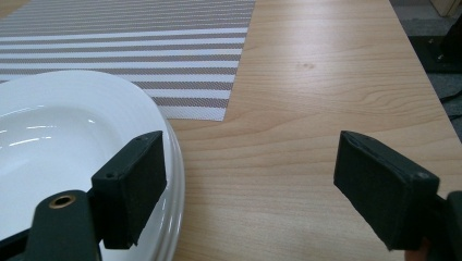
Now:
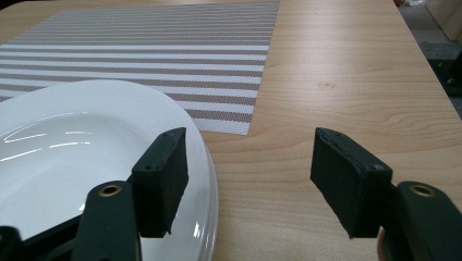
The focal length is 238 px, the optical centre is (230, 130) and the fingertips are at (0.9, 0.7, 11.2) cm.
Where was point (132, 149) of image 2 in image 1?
[99, 142]
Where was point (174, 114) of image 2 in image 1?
[142, 104]
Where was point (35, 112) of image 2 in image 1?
out of view
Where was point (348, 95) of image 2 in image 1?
[326, 75]
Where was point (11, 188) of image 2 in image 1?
out of view
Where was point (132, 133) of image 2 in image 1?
[99, 124]
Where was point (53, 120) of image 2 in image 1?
[14, 115]
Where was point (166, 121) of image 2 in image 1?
[133, 111]
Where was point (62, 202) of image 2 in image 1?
[19, 204]
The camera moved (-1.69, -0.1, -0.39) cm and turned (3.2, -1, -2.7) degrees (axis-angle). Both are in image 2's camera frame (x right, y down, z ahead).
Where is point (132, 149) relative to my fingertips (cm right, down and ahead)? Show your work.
Match in image 1: (99, 142)
Lens distortion: small
Corrected for the turn = (99, 142) rotated by (-3.2, 1, 2.7) degrees = (103, 149)
Shift in x = 103 − 132 = -29 px
Pixels from centre = 103 − 230 = -127 px
Depth = (focal length × move right − pixels from centre × move ahead) / shift = (238 × (-1.69) − (-127) × (-0.39)) / (-29) = (-402.22 − 49.53) / (-29) = -451.75 / (-29) = 15.6 cm
Right of the camera = (x − centre x) × depth / focal length = (132 − 230) × 15.6 / 238 = -6.4 cm
Down from the camera = (y − centre y) × depth / focal length = (149 − 130) × 15.6 / 238 = 1.2 cm
Offset = (right, down, depth) − fingertips = (-6.4, 1.2, 15.6) − (0.9, 0.7, 11.2) = (-7.3, 0.5, 4.4) cm
Between the fingers? no
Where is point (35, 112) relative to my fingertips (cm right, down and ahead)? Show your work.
Match in image 1: out of view, so can't triangulate
Depth ≈ 17.5 cm
Right of the camera ≈ -14.5 cm
Down from the camera ≈ -1.3 cm
Offset = (right, down, depth) − fingertips = (-14.5, -1.3, 17.5) − (0.9, 0.7, 11.2) = (-15.4, -2.0, 6.3) cm
Between the fingers? no
